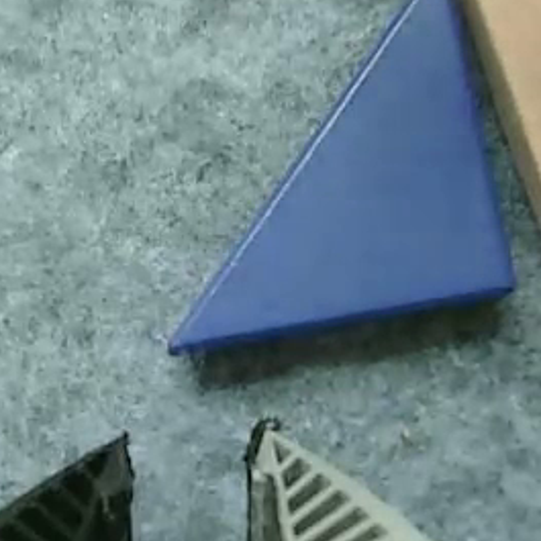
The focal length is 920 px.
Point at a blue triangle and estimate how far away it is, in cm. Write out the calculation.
Location: (378, 227)
Endpoints: (303, 155), (502, 294)
Apparent span = sqrt((502 - 303)^2 + (294 - 155)^2) = 243 px
Physical span ≈ 3.3 cm
Distance = focal length * physical span / apparent span = 920 * 3.3 / 243 = 12.5 cm
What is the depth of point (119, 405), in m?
0.138
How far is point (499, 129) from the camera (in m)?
0.132
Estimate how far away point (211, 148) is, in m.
0.139
